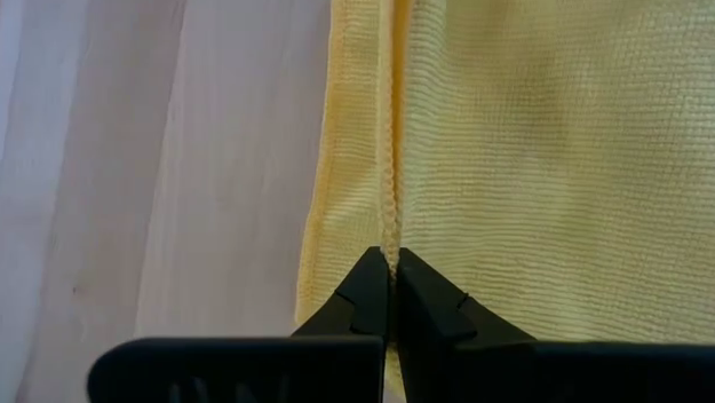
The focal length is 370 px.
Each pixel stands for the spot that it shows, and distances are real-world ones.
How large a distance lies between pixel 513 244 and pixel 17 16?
0.239 meters

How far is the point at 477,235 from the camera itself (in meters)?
0.126

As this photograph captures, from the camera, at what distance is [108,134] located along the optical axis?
0.163 m

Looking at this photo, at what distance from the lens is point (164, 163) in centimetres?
15.9

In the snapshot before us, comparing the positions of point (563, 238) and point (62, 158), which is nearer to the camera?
point (563, 238)

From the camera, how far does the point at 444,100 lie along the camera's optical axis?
128mm

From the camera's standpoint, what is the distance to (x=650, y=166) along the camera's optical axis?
0.375 ft

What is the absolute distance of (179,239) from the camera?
15.6cm

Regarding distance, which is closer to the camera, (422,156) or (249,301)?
(422,156)

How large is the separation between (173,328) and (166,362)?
140 mm

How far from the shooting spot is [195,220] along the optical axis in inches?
6.13

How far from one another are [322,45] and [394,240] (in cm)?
9.3

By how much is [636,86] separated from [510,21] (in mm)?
46

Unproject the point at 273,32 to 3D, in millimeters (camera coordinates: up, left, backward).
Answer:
(70, 35, -154)

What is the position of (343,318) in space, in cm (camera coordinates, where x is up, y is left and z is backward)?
(-2.1, 0.2, -6.5)

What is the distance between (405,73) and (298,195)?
6.3 centimetres

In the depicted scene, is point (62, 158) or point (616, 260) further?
point (62, 158)

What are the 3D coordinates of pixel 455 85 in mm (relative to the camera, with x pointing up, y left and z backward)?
(41, -35, -130)

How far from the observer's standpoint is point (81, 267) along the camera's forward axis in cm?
16.3

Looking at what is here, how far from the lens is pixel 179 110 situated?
159 millimetres

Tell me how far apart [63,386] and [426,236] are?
0.567 ft
